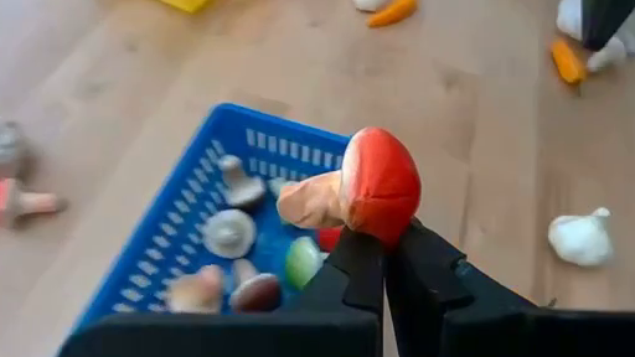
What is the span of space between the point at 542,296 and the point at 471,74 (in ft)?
0.598

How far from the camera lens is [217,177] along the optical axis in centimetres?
24.7

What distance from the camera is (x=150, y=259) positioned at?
0.675 ft

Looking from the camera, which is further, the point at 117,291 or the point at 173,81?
the point at 173,81

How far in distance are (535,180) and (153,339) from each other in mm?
292

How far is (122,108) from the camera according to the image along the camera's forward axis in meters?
0.307

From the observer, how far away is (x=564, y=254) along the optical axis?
23.4cm

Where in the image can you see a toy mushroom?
(359, 187)

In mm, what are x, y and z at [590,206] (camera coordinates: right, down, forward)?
(188, 19, 264)

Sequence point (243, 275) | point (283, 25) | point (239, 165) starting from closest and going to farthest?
1. point (243, 275)
2. point (239, 165)
3. point (283, 25)

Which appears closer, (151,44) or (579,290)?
(579,290)

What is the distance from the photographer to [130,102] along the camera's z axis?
31.1 centimetres

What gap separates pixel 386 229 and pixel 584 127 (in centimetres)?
29.0

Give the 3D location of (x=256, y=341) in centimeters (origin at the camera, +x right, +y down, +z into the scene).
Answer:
(-0.5, 1.4, 3.6)

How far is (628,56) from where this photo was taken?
337 mm

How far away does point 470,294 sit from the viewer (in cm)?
6.1

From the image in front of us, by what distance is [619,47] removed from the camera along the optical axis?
317 mm

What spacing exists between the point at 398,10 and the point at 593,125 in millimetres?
188
